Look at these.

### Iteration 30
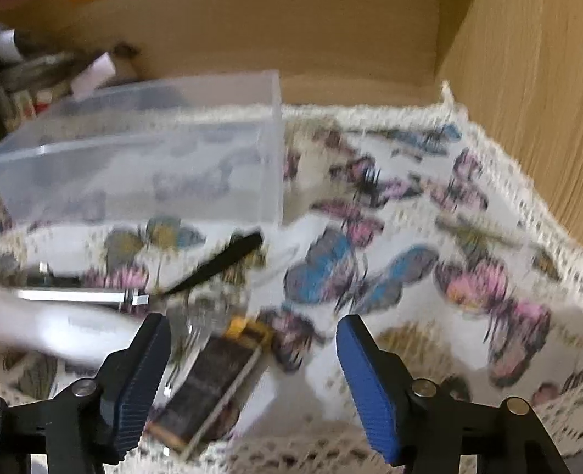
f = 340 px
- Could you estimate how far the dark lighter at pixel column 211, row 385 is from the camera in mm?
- 138 mm
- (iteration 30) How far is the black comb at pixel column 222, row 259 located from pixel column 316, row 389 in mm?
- 104 mm

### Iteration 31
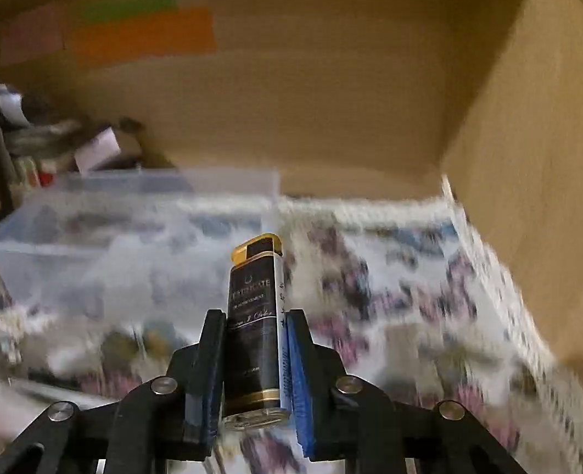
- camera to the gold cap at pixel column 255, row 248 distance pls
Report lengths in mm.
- 139 mm
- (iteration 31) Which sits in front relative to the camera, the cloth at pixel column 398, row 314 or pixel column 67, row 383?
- Pixel column 67, row 383
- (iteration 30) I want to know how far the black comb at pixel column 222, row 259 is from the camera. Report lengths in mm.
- 214 mm
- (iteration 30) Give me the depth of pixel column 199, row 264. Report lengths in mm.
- 210 mm
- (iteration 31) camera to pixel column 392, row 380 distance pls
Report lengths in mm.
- 206 mm
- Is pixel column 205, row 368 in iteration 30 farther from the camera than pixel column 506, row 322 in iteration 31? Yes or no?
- No
